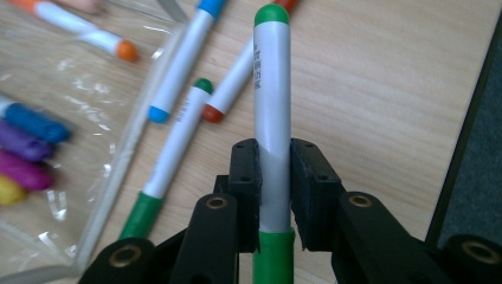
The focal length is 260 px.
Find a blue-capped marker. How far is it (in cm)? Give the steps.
Position in the image: (192, 38)
Edge pixels: (175, 54), (193, 63)
Size in the image = √((193 - 175)² + (63 - 54)²) = 20 px
Actual size ≈ 1.4 cm
Distance = focal length · actual size / size in the image = 260 · 1.4 / 20 = 18.2 cm
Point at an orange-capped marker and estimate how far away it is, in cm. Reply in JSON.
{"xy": [110, 38], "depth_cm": 19.3}
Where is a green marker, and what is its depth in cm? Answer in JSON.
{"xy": [272, 260], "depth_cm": 9.6}
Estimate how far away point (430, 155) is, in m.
0.174
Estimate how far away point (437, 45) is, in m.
0.186
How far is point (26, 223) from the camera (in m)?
0.190
